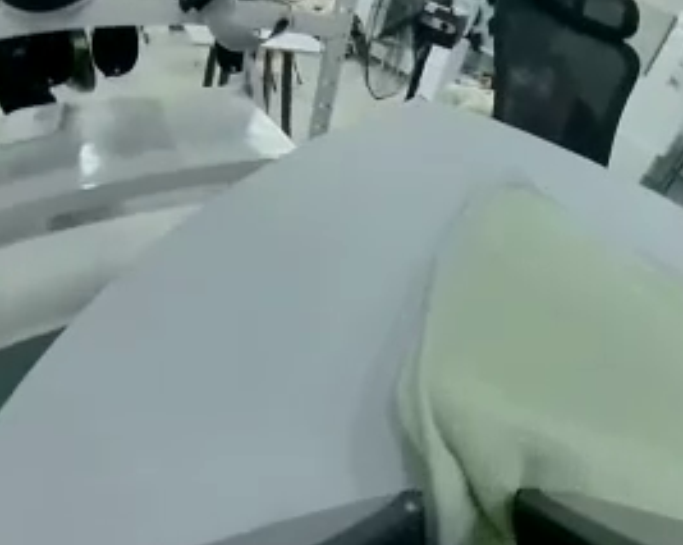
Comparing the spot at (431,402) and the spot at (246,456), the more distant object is the spot at (431,402).
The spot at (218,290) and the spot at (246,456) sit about seven centimetres from each other.
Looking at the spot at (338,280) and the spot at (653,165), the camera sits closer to the spot at (338,280).
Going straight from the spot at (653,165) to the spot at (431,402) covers three hundred twenty-four centimetres.
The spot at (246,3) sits seventy centimetres from the camera.
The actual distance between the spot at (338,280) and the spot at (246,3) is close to seventy-six centimetres.
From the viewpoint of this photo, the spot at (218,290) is sixteen centimetres away.
